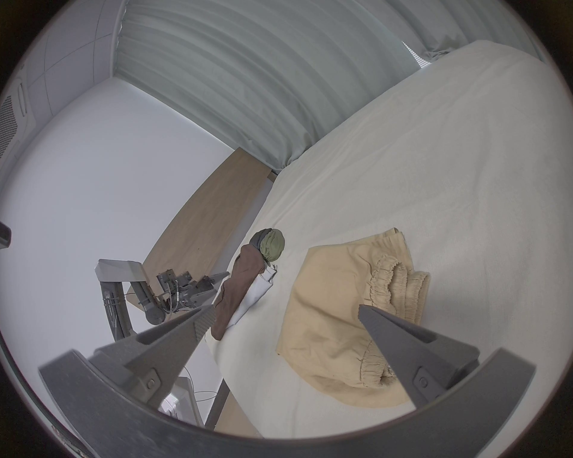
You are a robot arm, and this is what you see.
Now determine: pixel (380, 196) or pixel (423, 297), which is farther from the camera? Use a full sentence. Comparing pixel (380, 196) with pixel (423, 297), the object at greater depth is pixel (380, 196).
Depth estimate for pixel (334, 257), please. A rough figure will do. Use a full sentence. In camera coordinates, pixel (334, 257) has a depth of 28 cm.
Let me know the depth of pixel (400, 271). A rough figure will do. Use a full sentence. In this image, the depth of pixel (400, 271) is roughly 15 cm.
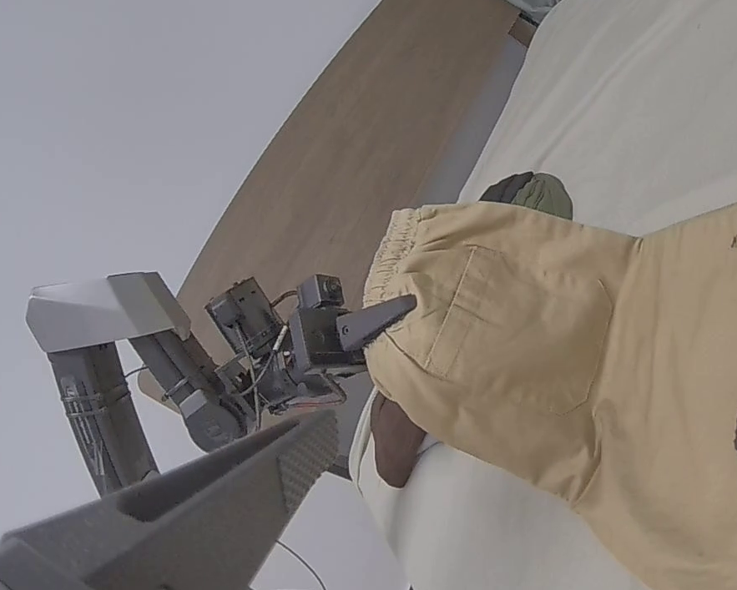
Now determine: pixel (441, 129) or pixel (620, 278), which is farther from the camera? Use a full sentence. Comparing pixel (441, 129) with pixel (620, 278), the object at greater depth is pixel (441, 129).
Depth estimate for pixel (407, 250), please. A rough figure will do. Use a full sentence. In camera coordinates, pixel (407, 250) has a depth of 36 cm.
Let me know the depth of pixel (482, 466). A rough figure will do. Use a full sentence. In this image, the depth of pixel (482, 466) is roughly 46 cm.
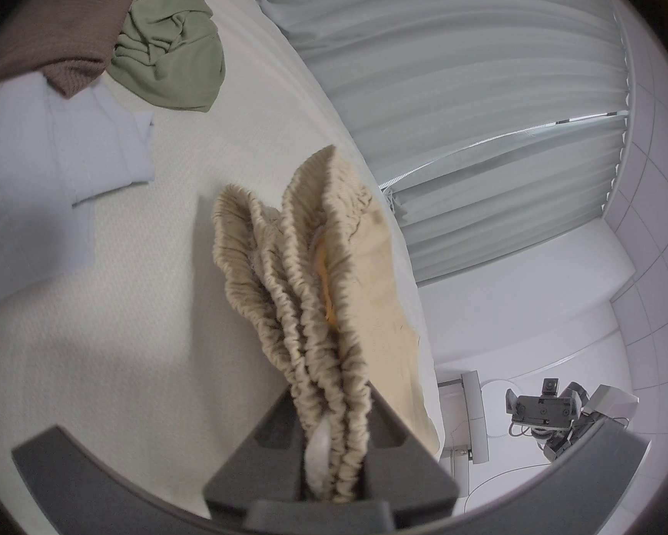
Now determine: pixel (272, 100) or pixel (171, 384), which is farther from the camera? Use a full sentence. Comparing pixel (272, 100) with pixel (171, 384), the object at greater depth is pixel (272, 100).
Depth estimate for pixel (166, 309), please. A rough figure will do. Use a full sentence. In camera coordinates, pixel (166, 309) has a depth of 6 cm.
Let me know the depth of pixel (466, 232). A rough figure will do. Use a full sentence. In this image, the depth of pixel (466, 232) is roughly 152 cm.
